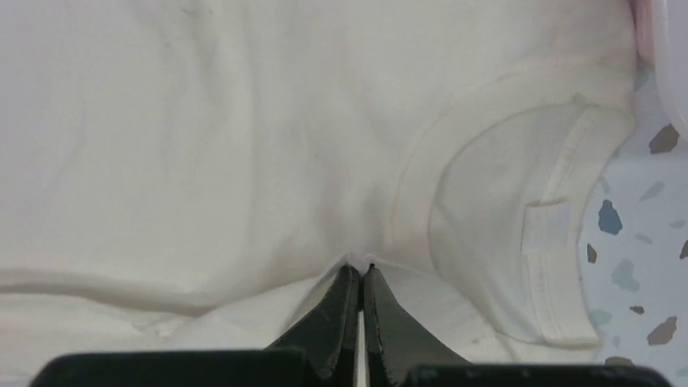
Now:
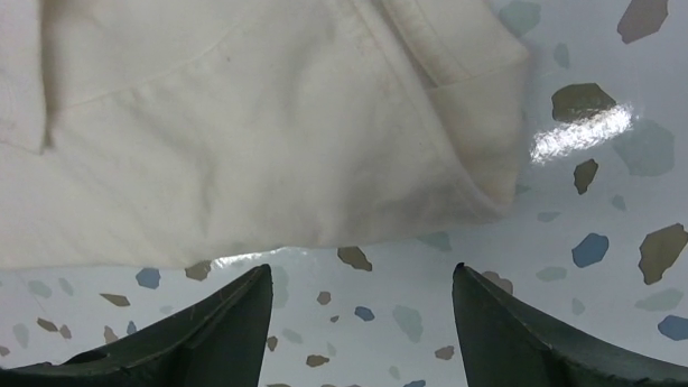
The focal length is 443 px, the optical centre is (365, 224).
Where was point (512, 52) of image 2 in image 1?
[592, 333]
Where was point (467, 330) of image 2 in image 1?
on the gripper
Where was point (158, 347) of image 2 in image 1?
on the gripper
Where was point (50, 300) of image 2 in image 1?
out of view
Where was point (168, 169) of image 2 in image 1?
hidden
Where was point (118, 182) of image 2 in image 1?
hidden
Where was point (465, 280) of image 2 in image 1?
on the gripper
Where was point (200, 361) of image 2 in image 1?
on the gripper
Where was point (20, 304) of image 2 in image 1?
out of view
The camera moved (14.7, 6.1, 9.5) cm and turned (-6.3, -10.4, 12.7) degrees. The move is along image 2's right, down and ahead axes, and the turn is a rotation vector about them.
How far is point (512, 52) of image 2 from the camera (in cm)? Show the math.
Match in image 1: (592, 333)
Lens distortion: small
Corrected for the turn = (592, 333) rotated by (6.3, 10.4, -12.7) degrees = (716, 226)
Parallax in x = 716 - 512 = 204 px
Pixels from centre = 716 - 365 = 351 px
Depth = (focal length · move right - pixels from centre · move ahead) / parallax = (443 · 14.7 - 351 · 9.5) / 204 = (6512.1 - 3334.5) / 204 = 3177.6 / 204 = 15.6 cm
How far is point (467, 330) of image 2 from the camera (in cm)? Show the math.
Match in image 1: it moves with the camera, so can't triangulate
Depth ≈ 13.1 cm
